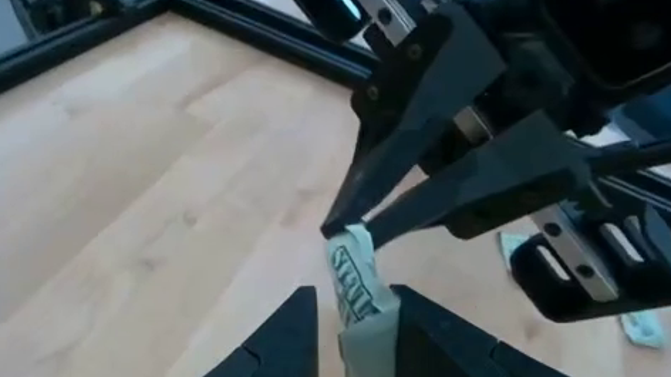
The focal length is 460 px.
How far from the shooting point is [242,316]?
288 mm

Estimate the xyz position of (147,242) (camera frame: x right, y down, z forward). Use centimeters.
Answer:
(-13.0, 3.7, 30.7)

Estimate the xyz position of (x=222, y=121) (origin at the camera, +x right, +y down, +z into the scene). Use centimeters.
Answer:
(-10.6, -6.2, 42.8)

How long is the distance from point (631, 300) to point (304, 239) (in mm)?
224

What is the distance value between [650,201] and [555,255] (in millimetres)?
398

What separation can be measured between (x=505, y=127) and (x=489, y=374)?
0.125 meters

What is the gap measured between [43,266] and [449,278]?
0.287m

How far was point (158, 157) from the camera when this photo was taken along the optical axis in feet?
1.216

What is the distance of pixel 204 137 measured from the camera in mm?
404

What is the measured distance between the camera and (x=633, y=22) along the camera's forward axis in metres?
0.146

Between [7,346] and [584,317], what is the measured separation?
283 millimetres

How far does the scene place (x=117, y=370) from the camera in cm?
24.0

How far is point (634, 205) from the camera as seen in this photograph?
0.161 m

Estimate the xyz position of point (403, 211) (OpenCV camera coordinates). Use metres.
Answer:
(0.019, 0.007, 0.134)

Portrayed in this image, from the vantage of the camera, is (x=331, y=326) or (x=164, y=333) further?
(x=331, y=326)

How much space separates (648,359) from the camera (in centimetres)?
35.8

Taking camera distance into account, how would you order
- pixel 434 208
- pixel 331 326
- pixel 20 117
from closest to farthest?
1. pixel 434 208
2. pixel 331 326
3. pixel 20 117

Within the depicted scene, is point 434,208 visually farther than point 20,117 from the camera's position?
No

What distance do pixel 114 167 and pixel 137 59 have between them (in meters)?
0.165

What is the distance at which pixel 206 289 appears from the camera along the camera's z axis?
29.4 centimetres

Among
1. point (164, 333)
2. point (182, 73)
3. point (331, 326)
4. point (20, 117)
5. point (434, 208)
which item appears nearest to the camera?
point (434, 208)

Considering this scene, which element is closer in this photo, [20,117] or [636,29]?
[636,29]

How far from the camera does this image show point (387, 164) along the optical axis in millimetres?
137
